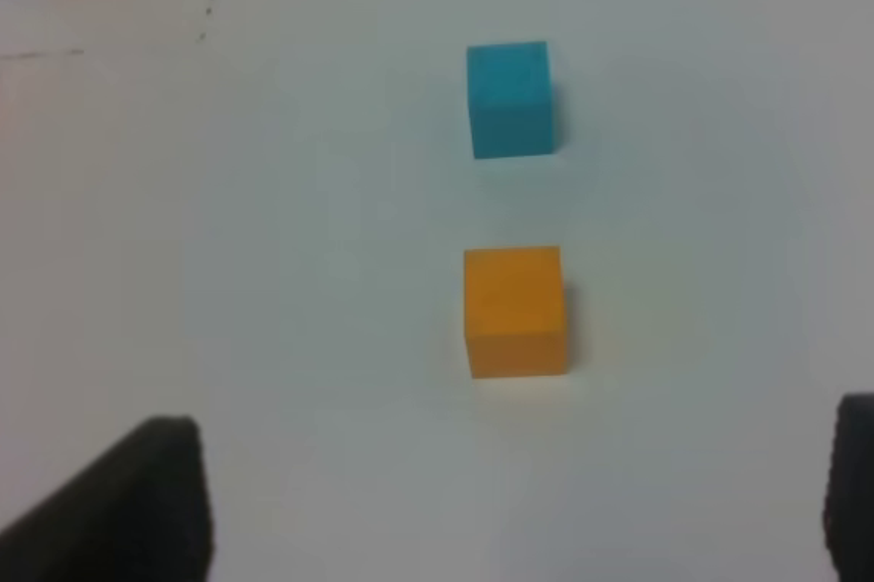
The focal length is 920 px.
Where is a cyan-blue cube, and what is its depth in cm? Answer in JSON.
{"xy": [509, 98], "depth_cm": 43.3}
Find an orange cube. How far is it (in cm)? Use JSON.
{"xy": [517, 312], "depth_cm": 36.4}
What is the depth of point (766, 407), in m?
0.369
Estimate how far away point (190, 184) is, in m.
0.462
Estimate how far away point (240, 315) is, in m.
0.412
